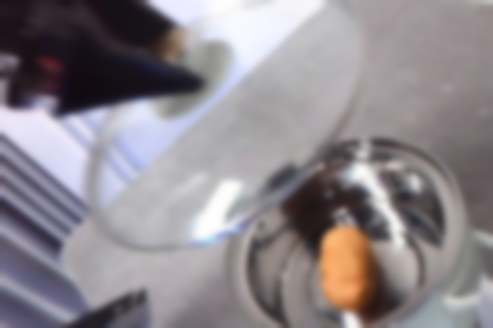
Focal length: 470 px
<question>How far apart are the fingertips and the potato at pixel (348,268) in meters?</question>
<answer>0.327</answer>
